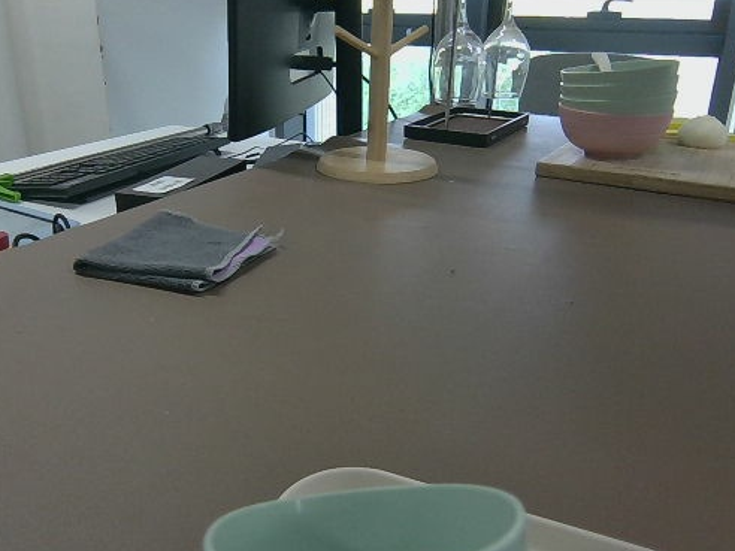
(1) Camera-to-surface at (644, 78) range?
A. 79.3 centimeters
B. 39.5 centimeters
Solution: A
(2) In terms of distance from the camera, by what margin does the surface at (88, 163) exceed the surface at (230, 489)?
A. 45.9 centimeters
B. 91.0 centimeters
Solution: B
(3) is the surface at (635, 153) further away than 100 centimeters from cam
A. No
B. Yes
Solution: A
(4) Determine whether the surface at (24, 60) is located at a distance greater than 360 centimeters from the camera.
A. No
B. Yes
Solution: A
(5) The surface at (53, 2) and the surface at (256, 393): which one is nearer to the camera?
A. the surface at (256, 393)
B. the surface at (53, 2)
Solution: A
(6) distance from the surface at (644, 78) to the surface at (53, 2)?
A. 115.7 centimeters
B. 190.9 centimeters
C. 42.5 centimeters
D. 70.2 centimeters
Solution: B
